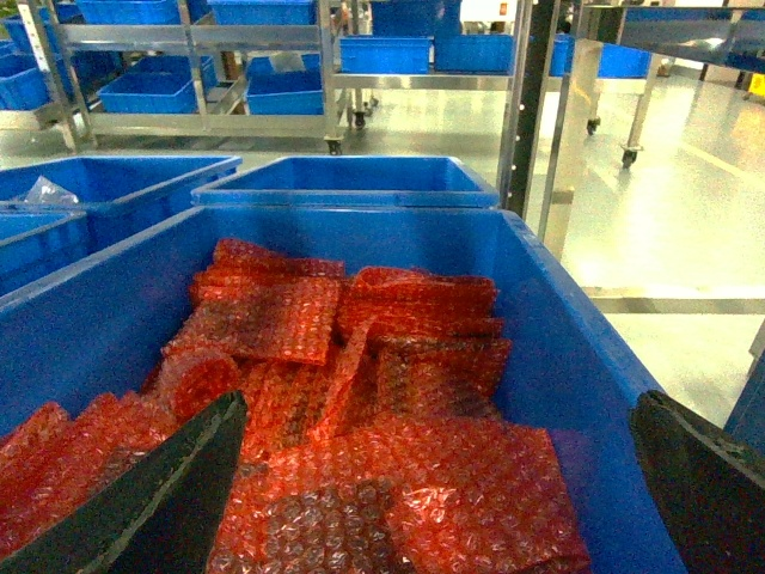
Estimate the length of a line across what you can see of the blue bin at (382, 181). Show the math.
Actual size ≈ 34.8 cm
Edge pixels: (220, 180), (485, 182)
Size in pixels = √((485 - 220)² + (182 - 180)²) = 265 px
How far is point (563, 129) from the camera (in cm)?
71.9
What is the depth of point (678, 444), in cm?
8.6
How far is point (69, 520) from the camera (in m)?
0.06
